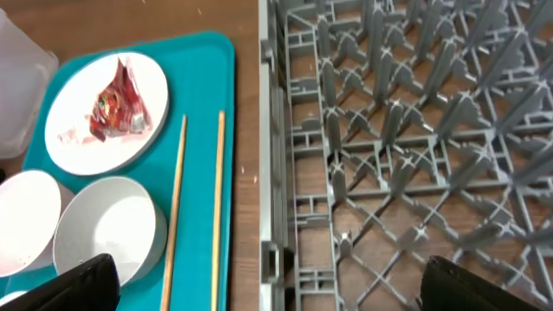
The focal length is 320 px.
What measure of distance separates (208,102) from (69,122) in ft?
0.684

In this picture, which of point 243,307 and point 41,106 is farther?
point 41,106

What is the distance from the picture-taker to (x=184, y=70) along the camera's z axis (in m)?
0.444

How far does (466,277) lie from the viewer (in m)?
0.079

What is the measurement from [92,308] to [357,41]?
38.3cm

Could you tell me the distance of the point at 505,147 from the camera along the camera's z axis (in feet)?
0.986

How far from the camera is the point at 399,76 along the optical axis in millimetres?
348

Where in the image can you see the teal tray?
(203, 178)

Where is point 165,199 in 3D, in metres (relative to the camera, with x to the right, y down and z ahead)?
(-0.131, 0.052, 0.372)

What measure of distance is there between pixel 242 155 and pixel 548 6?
0.332 m

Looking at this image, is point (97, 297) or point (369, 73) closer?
point (97, 297)

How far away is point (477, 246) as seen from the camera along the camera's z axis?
257 millimetres

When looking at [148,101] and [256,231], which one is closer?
[256,231]

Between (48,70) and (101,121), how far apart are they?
8.51 inches

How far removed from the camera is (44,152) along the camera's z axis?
44.3cm

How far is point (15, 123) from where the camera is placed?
44.7 cm

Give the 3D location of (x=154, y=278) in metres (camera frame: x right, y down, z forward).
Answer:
(-0.132, 0.133, 0.340)

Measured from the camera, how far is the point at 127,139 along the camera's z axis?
41.1 centimetres
